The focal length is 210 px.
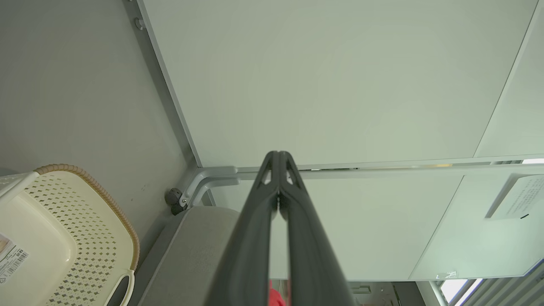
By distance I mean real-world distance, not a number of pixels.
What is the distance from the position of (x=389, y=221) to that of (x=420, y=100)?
665 millimetres

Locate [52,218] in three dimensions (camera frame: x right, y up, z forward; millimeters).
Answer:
(-448, -150, 398)

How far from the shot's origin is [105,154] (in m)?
0.548

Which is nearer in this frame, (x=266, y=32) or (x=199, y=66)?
(x=266, y=32)

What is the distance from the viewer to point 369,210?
1.024 meters

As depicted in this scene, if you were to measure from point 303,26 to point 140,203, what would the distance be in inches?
29.61

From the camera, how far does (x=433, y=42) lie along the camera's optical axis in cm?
60.1

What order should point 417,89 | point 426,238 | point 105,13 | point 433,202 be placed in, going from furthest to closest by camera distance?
point 426,238, point 433,202, point 417,89, point 105,13

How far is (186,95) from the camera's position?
0.758 m

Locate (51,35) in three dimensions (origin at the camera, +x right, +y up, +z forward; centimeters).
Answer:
(-48.2, 23.9, 42.3)

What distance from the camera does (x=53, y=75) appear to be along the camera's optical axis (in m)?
0.429

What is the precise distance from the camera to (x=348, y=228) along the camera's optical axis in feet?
3.670

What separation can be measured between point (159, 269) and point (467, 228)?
143.0cm

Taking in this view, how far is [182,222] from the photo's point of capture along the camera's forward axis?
0.698 m

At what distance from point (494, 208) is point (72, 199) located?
157.9 cm

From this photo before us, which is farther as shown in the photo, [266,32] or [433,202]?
[433,202]

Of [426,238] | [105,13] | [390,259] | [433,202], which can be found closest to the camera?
[105,13]

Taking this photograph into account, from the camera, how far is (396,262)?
4.166 ft

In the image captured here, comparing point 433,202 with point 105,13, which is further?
point 433,202

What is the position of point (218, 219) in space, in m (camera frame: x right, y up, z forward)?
(-0.183, -0.252, 0.706)

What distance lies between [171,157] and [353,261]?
4.069ft

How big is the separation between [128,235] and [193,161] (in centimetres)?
58.5

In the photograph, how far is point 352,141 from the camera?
815 millimetres
